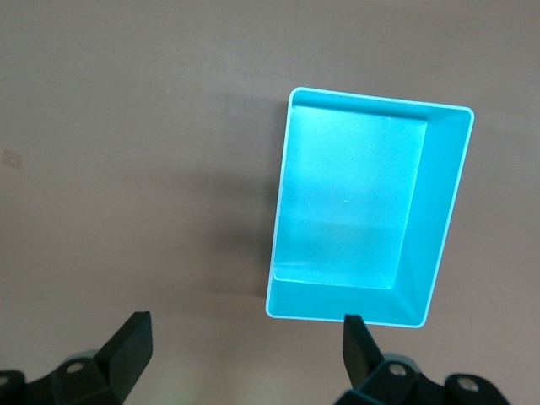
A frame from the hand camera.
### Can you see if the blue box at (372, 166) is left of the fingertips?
no

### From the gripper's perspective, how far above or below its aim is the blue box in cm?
7.7 up

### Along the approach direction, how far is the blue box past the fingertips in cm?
37.7

